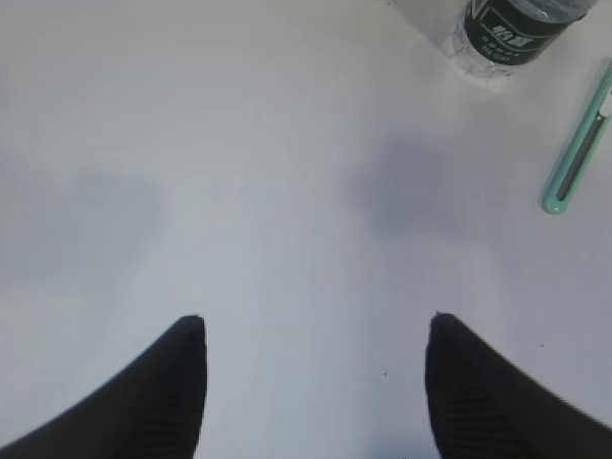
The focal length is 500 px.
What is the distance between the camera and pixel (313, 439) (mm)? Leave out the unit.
322
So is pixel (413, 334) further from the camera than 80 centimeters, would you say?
No.
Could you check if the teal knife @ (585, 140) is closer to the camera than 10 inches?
No.
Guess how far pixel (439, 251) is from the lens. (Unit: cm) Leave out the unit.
34.1
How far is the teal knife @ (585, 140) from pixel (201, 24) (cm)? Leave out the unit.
28.0
